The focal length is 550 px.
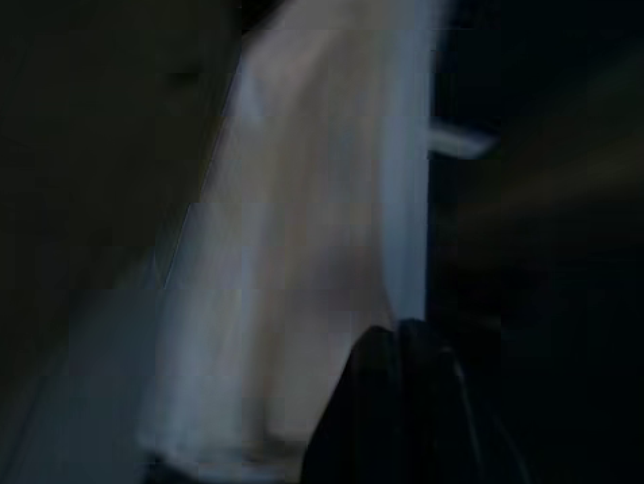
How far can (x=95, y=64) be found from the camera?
85.9cm

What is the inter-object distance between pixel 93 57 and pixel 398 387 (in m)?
0.915

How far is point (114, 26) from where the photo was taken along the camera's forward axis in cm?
87.8

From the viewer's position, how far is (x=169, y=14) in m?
0.889

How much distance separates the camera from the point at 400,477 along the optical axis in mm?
67

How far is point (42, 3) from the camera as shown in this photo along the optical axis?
34.75 inches

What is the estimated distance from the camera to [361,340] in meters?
0.091

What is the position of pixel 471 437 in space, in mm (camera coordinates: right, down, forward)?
(19, 25, 68)

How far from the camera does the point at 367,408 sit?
0.246 feet

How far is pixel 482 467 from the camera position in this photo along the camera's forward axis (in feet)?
0.214

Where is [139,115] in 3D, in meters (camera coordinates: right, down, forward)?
(-0.274, -0.190, 0.840)

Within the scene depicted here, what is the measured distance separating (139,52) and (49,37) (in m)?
0.141

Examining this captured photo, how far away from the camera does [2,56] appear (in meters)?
0.857

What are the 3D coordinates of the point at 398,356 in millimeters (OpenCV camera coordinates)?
(12, 18, 85)
